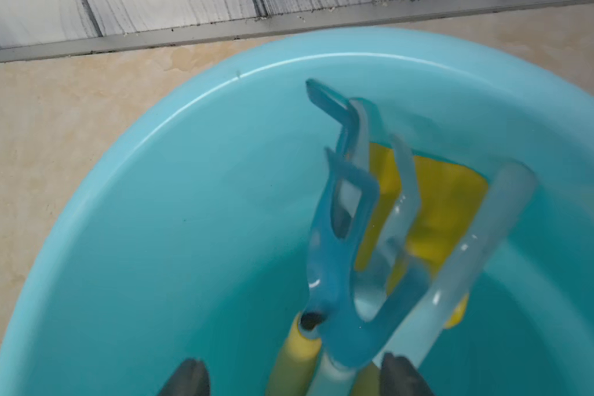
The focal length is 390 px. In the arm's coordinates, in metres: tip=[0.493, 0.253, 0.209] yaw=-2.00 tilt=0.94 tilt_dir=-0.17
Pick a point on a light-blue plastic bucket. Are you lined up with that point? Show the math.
Light-blue plastic bucket: at (167, 109)
Spot straight below the gripper: (392, 347)
Offset right in the image ≈ -0.054 m
Offset up in the image ≈ 0.079 m
Image right, in the arm's axes = (cos(yaw), sin(yaw)) = (cos(-2.00), sin(-2.00)) = (-0.416, -0.909)
Image up, in the arm's axes = (-sin(yaw), cos(yaw)) = (0.909, -0.416)
Move = offset right × image right + offset up × image up = -0.054 × (-0.416, -0.909) + 0.079 × (0.909, -0.416) = (0.094, 0.016) m
Goal = tip + move = (0.493, 0.253) + (0.094, 0.016) = (0.587, 0.269) m
Length of the move = √(0.094² + 0.016²) = 0.095 m
Lined up (within 0.02 m)? 0.095 ≥ 0.02, so no
